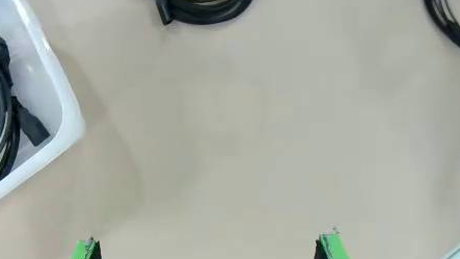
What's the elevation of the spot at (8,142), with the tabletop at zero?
3.7cm
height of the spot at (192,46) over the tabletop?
0.0cm
